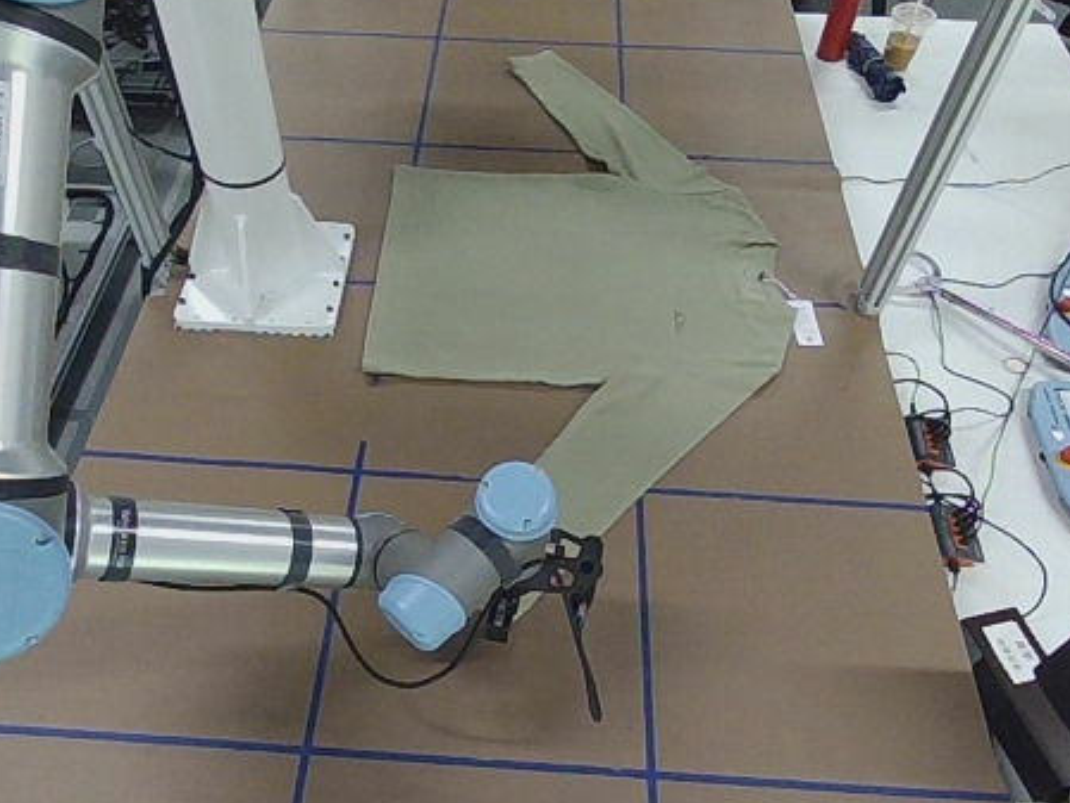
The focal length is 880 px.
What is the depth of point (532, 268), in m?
1.501
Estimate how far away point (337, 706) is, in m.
1.053
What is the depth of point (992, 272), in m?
1.654
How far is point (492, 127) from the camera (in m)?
1.745
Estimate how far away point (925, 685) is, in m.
1.067
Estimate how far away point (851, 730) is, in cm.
103.5
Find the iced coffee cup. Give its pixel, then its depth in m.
(911, 22), 2.017 m
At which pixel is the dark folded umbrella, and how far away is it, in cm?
(863, 55), 203.6 cm
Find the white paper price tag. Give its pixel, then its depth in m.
(806, 327), 1.422 m
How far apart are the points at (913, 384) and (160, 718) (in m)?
1.261
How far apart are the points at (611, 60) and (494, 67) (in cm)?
25.3
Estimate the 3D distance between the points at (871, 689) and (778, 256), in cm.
79.6
